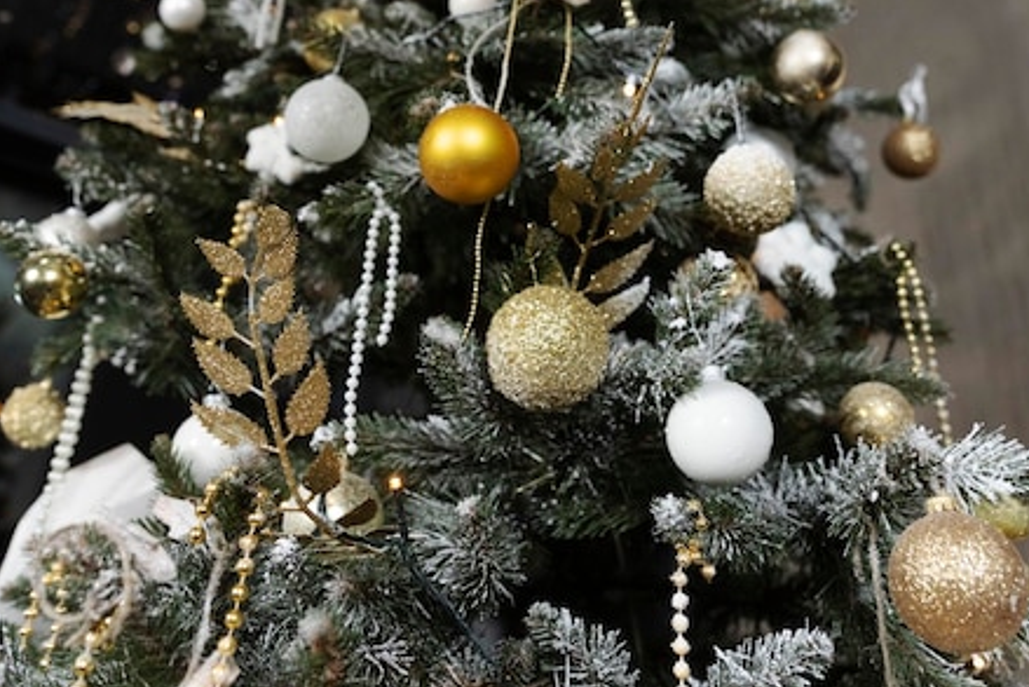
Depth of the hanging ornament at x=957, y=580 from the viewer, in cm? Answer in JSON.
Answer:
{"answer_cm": 56.9}
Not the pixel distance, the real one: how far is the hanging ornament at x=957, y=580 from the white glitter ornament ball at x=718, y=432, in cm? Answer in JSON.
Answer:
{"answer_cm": 15.8}
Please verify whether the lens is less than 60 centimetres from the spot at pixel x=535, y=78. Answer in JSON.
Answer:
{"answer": false}
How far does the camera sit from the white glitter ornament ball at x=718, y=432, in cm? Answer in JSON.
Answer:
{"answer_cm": 67.5}
